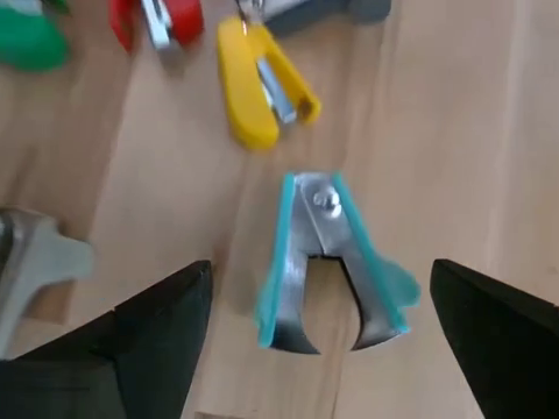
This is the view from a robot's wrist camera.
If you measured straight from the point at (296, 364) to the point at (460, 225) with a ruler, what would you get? 3.0 in
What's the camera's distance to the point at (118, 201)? 4.8 in
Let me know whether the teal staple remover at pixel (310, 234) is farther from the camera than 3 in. yes
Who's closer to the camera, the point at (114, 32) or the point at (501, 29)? the point at (114, 32)
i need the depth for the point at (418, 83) 5.5 in
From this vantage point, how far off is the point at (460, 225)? 5.3 in
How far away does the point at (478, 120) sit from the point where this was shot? 5.5 in
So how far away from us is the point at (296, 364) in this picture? 4.8 in
